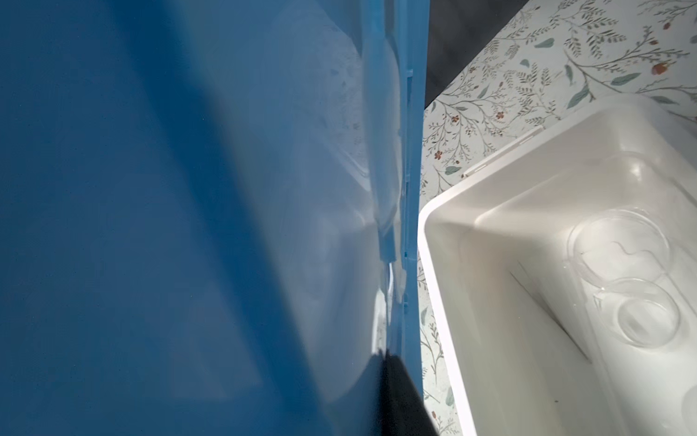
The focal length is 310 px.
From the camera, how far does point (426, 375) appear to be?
1.613ft

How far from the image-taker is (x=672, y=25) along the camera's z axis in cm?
39.1

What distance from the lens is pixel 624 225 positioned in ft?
1.212

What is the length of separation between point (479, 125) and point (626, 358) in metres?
0.378

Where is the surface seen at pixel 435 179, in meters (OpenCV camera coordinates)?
(0.168, -0.073, 0.600)

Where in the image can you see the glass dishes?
(648, 315)

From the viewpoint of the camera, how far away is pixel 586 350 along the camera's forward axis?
14.30 inches

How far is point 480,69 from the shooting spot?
60.4 cm

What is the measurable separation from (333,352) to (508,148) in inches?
13.04

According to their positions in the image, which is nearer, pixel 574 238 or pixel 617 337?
pixel 617 337

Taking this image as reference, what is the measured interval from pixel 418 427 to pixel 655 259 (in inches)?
16.57

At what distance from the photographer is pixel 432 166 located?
613mm

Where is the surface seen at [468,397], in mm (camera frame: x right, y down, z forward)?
(105, 144, 283)

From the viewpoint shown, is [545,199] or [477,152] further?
[477,152]

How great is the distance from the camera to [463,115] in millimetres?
597

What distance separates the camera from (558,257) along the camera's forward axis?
409mm

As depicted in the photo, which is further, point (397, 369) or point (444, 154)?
point (444, 154)

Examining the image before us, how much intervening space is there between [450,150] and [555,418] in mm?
405
